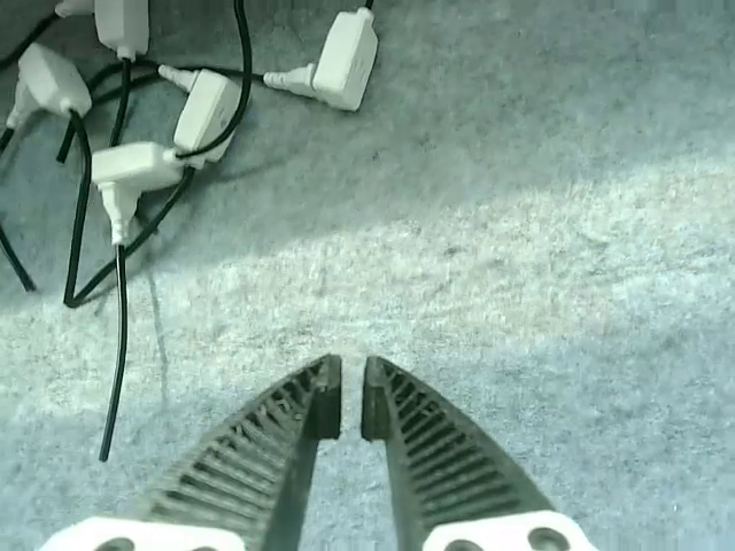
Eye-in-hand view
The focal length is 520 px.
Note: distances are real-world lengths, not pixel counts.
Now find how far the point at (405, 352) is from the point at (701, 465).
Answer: 16.4 centimetres.
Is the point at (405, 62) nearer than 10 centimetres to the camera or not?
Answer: Nope.
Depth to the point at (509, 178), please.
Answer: 30.0 centimetres.
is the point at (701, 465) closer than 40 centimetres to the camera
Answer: Yep.
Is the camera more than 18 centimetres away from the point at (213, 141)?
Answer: Yep.
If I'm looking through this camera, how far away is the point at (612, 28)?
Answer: 29.9 centimetres.
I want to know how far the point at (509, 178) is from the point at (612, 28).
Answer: 10.4 centimetres.
